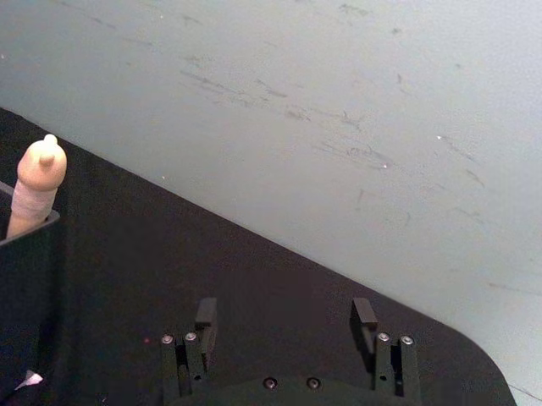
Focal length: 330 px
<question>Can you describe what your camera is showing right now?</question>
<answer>My two dark gripper fingers are open at the bottom of the view, over a black surface. A pale grey, scuffed surface fills the upper part. On the left, a beige object with a rounded, knobbed end sticks up out of a dark container.</answer>
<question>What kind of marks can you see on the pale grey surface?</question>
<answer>Dark scuffs and scratches</answer>
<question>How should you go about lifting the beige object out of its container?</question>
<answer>Grip it gently below its rounded end and lift it slowly so it clears the container's rim.</answer>
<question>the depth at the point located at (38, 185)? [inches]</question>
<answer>5.5 inches</answer>
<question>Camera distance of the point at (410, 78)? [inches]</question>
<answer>13.4 inches</answer>
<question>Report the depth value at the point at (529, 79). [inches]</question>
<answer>12.3 inches</answer>
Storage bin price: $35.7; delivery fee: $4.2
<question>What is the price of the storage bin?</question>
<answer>The storage bin's price is $35.7.</answer>
